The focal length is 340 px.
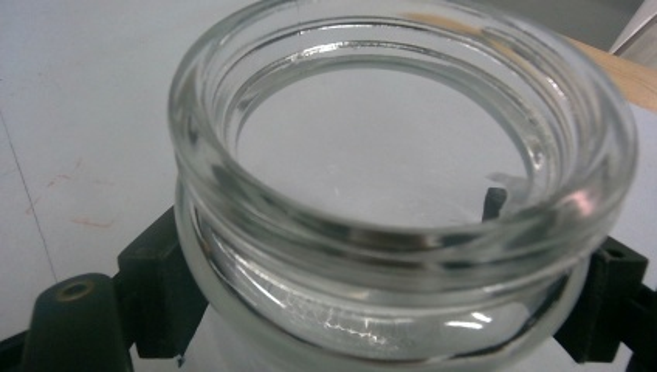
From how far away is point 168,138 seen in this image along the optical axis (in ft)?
0.602

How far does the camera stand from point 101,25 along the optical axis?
0.257 metres

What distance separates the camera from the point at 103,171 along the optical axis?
6.63 inches

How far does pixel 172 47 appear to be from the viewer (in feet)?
0.795

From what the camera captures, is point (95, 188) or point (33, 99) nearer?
point (95, 188)

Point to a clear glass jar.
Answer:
[403,192]

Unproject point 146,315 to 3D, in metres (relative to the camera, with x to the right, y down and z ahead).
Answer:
(-0.036, 0.026, 0.067)

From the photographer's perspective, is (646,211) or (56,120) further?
(56,120)

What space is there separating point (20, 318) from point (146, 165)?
0.080 meters

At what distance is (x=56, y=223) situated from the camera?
149mm

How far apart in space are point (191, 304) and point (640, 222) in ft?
0.614

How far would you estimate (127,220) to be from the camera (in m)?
0.150

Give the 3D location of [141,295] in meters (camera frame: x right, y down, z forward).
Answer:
(-0.036, 0.022, 0.066)

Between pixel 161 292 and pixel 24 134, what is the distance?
185mm

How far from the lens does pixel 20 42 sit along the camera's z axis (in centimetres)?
23.9

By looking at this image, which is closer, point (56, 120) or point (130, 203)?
point (130, 203)

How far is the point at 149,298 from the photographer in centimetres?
6.6

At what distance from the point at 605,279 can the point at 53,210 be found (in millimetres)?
201
